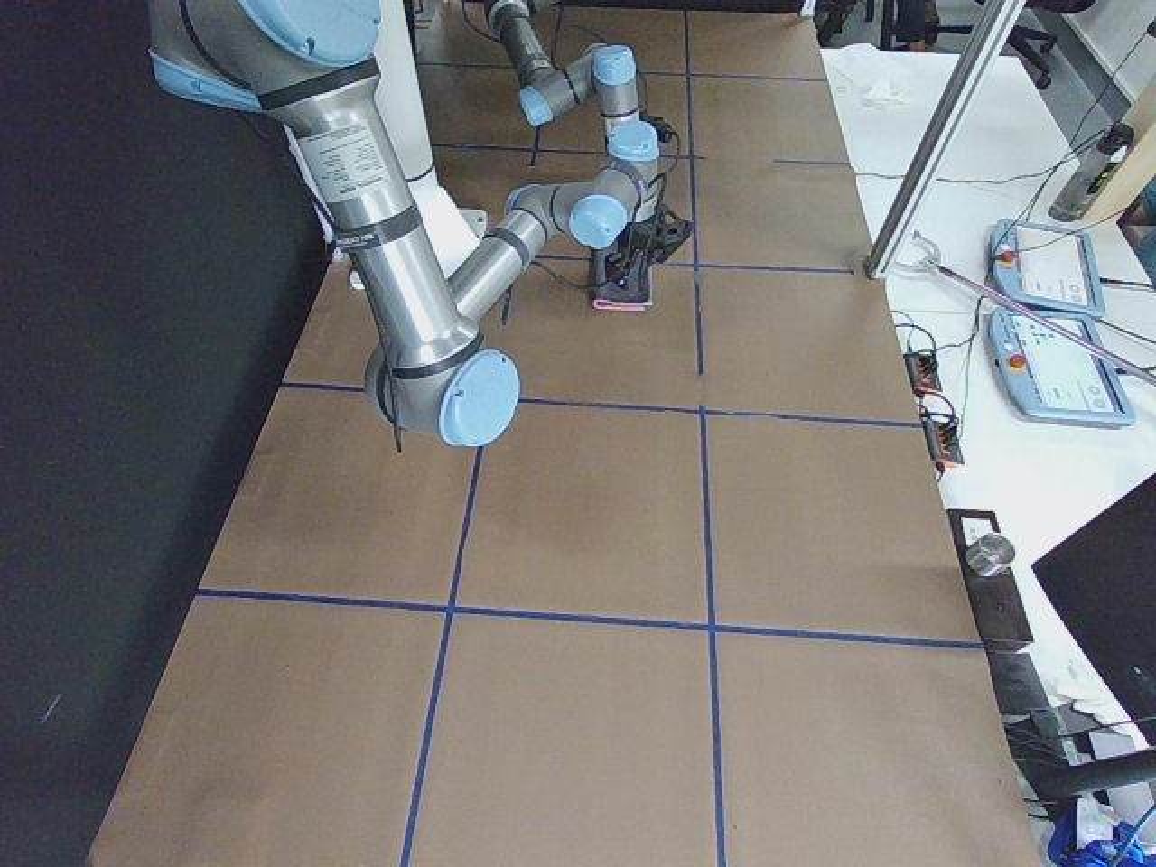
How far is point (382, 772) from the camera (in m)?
0.894
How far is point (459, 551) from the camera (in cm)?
107.7
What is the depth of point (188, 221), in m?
1.071
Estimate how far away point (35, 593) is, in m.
0.834
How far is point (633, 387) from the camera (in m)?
1.265
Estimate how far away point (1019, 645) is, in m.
1.057
